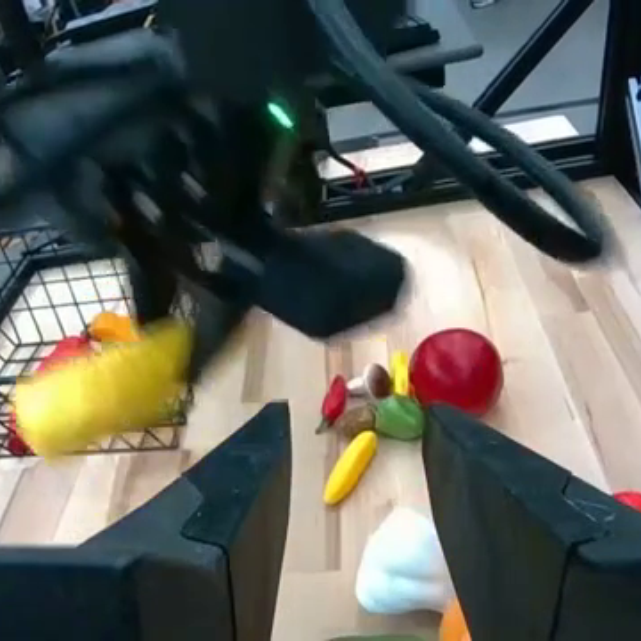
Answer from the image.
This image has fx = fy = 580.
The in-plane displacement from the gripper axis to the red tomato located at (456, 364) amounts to 4 inches to the right and 4 inches down.
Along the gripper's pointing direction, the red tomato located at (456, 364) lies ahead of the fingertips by 11 inches.
